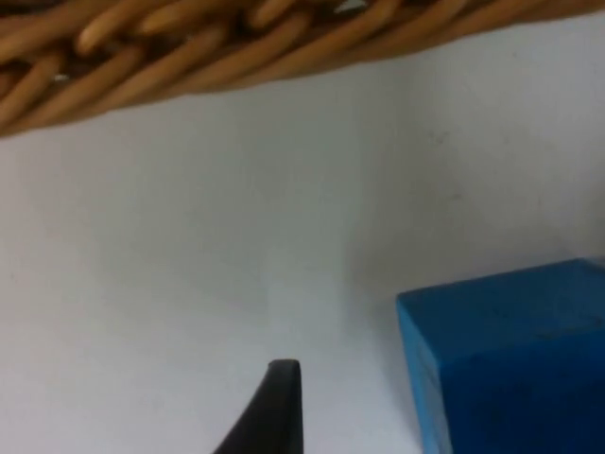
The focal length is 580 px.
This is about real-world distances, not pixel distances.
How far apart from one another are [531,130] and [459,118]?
0.018 meters

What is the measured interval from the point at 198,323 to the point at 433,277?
63 millimetres

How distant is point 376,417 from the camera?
6.16 inches

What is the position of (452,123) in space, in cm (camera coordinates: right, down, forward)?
(3.7, -2.9, 14.6)

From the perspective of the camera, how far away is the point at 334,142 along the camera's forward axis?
0.483 ft

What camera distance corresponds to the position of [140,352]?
15.5 cm

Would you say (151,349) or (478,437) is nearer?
(478,437)

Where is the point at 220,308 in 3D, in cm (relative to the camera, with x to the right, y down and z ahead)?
(-2.3, 1.9, 15.3)

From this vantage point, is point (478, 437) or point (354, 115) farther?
point (354, 115)

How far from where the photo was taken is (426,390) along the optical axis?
124mm

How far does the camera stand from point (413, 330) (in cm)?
12.7

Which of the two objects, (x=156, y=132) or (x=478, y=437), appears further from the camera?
(x=156, y=132)

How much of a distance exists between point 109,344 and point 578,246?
0.125 metres

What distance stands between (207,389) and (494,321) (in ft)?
0.259

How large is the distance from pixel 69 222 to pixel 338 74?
0.079 meters

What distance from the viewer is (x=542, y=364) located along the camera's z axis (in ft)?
0.336

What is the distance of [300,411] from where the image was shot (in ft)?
0.317

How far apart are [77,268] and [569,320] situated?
11.8 centimetres

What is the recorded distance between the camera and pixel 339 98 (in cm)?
14.6

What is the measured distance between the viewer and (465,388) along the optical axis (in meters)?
0.103

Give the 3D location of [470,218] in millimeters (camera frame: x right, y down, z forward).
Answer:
(42, -5, 149)
